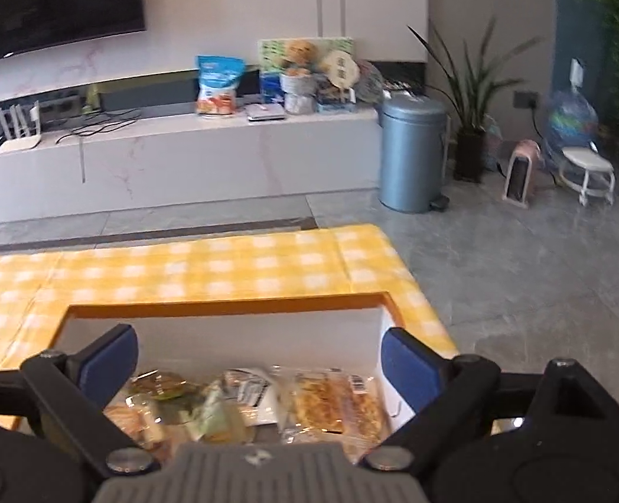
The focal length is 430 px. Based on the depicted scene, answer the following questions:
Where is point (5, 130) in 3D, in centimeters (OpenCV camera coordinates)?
(-129.7, -51.2, 151.9)

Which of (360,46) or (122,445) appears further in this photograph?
(360,46)

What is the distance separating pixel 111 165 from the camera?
1.514 metres

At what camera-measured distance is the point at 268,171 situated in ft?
5.423

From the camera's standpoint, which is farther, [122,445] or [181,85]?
[181,85]

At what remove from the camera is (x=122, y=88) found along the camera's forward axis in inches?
63.52

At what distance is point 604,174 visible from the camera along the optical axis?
65.80 inches

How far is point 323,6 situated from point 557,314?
1409 millimetres

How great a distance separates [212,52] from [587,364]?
1680 millimetres

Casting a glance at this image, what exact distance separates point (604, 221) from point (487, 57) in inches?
35.80

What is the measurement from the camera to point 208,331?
14.94 inches

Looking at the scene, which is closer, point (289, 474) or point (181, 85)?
point (289, 474)

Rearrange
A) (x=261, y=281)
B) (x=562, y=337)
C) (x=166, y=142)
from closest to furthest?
1. (x=261, y=281)
2. (x=562, y=337)
3. (x=166, y=142)

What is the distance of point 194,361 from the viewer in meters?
0.396

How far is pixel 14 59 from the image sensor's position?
1.420 m

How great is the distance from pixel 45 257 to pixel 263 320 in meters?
0.455

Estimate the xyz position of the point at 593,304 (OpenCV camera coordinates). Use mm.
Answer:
(871, 171, 1139)

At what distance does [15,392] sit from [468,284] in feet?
4.223

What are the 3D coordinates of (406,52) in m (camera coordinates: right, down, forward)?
(0.437, -0.847, 1.744)

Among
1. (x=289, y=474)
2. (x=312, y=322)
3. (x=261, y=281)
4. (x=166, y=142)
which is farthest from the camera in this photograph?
(x=166, y=142)

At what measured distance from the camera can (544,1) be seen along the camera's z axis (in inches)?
67.10

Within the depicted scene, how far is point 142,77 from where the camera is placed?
1607 millimetres

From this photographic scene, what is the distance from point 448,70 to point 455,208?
0.655 meters
